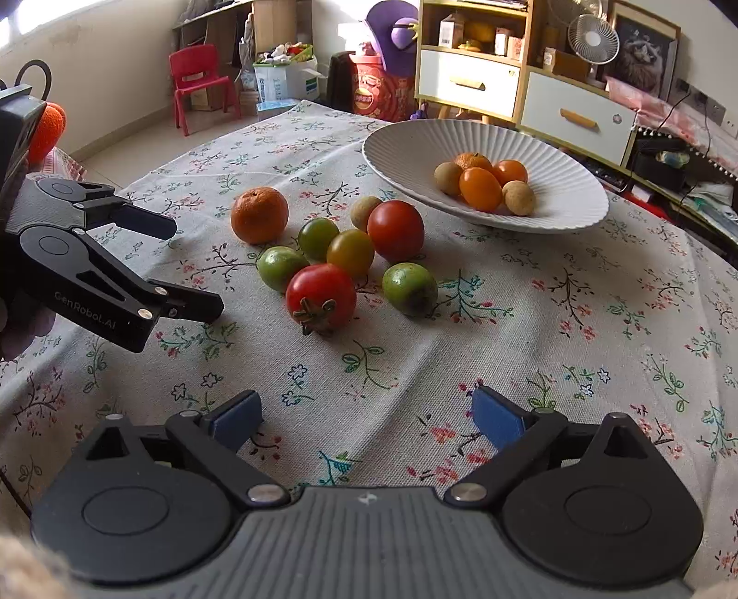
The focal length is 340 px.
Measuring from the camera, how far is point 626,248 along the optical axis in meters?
0.237

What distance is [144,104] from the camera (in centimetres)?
161.6

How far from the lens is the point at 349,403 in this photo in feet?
0.496

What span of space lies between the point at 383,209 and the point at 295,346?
9.7 cm

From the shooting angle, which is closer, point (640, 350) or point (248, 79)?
point (640, 350)

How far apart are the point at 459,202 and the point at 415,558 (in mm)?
255

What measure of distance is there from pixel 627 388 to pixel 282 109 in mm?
1512

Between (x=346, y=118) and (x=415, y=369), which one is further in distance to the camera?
(x=346, y=118)

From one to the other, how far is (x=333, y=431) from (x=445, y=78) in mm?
1201

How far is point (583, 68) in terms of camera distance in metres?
0.687

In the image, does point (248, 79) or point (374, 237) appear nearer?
point (374, 237)

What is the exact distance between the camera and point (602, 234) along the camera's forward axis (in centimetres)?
24.9

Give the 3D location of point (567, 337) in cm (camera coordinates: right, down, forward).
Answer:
(11.5, 1.4, 17.3)

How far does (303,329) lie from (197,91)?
239.8cm

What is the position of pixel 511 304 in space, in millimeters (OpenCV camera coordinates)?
(84, -5, 187)

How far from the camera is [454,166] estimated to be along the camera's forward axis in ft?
0.815

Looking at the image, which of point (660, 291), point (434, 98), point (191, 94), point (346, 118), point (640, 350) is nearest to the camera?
point (640, 350)

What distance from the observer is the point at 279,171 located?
0.309 meters

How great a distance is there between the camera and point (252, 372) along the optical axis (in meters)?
0.163

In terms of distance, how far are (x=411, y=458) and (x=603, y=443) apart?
0.277 ft

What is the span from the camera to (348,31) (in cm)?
123.1

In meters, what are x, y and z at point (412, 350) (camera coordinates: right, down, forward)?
(0.023, 0.018, 0.170)

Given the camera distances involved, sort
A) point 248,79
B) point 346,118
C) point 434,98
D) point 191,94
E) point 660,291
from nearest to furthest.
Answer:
point 660,291 → point 346,118 → point 434,98 → point 248,79 → point 191,94
